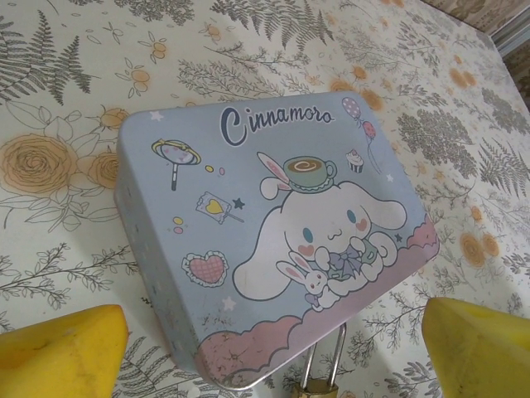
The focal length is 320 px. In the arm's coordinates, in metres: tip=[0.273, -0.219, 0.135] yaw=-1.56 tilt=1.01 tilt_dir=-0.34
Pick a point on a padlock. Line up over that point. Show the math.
Padlock: at (319, 383)
Where the gripper would land: (220, 330)
Gap right in the picture ~ 0.087 m
Gap up in the picture ~ -0.024 m
Picture right, in the arm's axes = (cos(yaw), sin(yaw)) = (cos(-1.56), sin(-1.56)) = (0.011, -1.000)
Picture up, in the arm's axes = (-sin(yaw), cos(yaw)) = (1.000, 0.011)
Move = gap right * picture right + gap up * picture up = 0.087 * (0.011, -1.000) + (-0.024) * (1.000, 0.011) = (-0.023, -0.087) m
Target = tip + move = (0.273, -0.219) + (-0.023, -0.087) = (0.250, -0.306) m
Distance to move = sqrt((-0.023)**2 + (-0.087)**2) = 0.090 m
Already lined up (within 0.02 m)? 0.090 >= 0.02, so no
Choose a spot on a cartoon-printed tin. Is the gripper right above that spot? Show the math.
Cartoon-printed tin: at (273, 232)
Where the gripper would land: (220, 330)
Gap right in the picture ~ 0.024 m
Gap up in the picture ~ 0.045 m
Picture right, in the arm's axes = (cos(yaw), sin(yaw)) = (cos(-1.56), sin(-1.56)) = (0.011, -1.000)
Picture up, in the arm's axes = (-sin(yaw), cos(yaw)) = (1.000, 0.011)
Move = gap right * picture right + gap up * picture up = 0.024 * (0.011, -1.000) + 0.045 * (1.000, 0.011) = (0.045, -0.024) m
Target = tip + move = (0.273, -0.219) + (0.045, -0.024) = (0.318, -0.243) m
Distance to move = sqrt(0.045**2 + (-0.024)**2) = 0.051 m
Lined up (within 0.02 m)? 0.051 >= 0.02, so no
